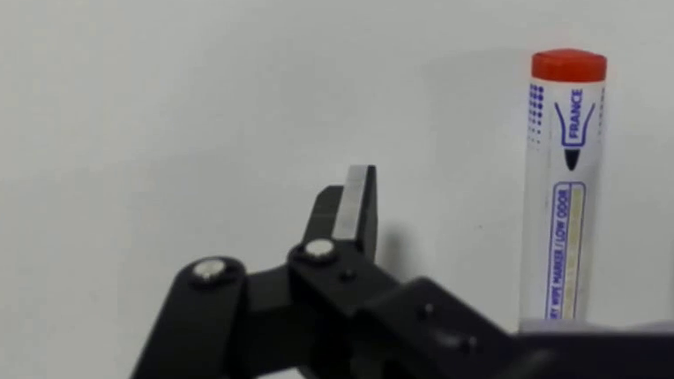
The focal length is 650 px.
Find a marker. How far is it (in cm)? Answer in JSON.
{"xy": [566, 71], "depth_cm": 16.4}
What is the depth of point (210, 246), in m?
0.190
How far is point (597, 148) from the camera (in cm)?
17.2
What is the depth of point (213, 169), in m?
0.184
